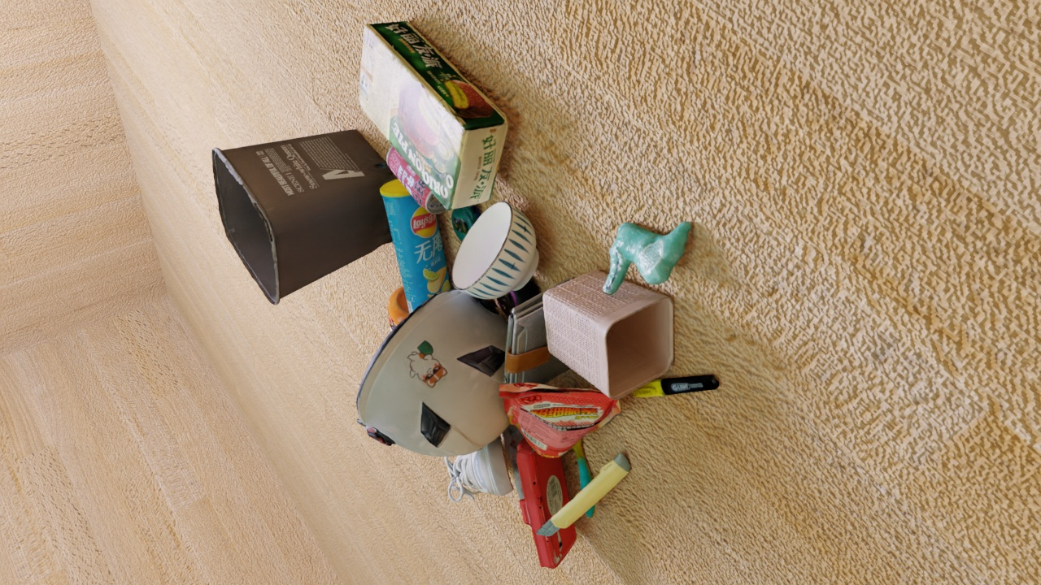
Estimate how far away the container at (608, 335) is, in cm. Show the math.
Edge pixels: (546, 334), (674, 334)
Real size parallel to the image plane ≈ 13.2 cm
Size in pixels = 674 − 546 = 128 px
Focal length ≈ 750 px
Distance from the camera = focal length × real size ÷ size in pixels = 750 × 13.2 ÷ 128 = 77.3 cm
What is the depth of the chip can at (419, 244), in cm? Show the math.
Edge pixels: (395, 178), (425, 301)
Real size parallel to the image plane ≈ 18.1 cm
Size in pixels = √((425 − 395)² + (301 − 178)²) = 127 px
Distance from the camera = focal length × real size ÷ size in pixels = 750 × 18.1 ÷ 127 = 106.9 cm
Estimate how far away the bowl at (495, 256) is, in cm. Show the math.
Edge pixels: (495, 203), (495, 299)
Real size parallel to the image plane ≈ 11.3 cm
Size in pixels = 299 − 203 = 96 px
Distance from the camera = focal length × real size ÷ size in pixels = 750 × 11.3 ÷ 96 = 88.3 cm
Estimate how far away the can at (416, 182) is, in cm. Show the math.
Edge pixels: (388, 150), (439, 214)
Real size parallel to the image plane ≈ 10.5 cm
Size in pixels = √((439 − 388)² + (214 − 150)²) = 82 px
Distance from the camera = focal length × real size ÷ size in pixels = 750 × 10.5 ÷ 82 = 96.0 cm
